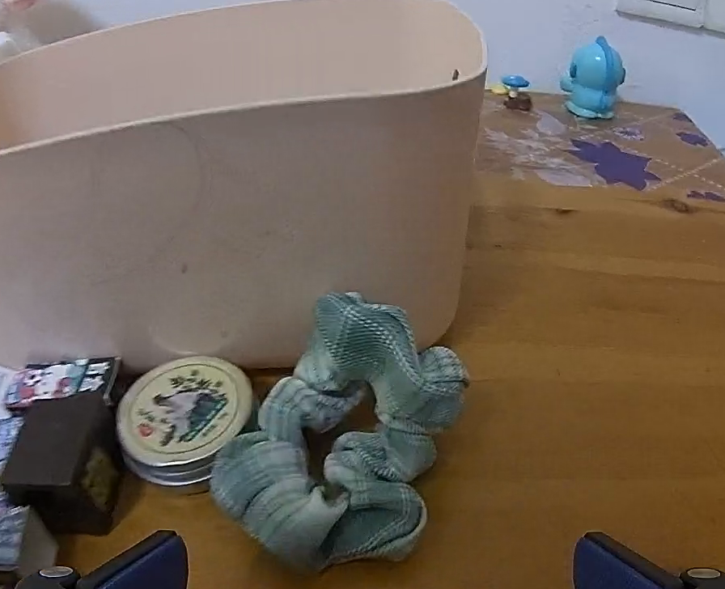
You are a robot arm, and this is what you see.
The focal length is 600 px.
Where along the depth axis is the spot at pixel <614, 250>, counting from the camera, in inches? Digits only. 12.2
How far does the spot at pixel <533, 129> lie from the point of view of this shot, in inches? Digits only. 17.6
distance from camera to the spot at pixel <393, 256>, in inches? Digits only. 8.2
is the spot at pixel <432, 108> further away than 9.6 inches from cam nope
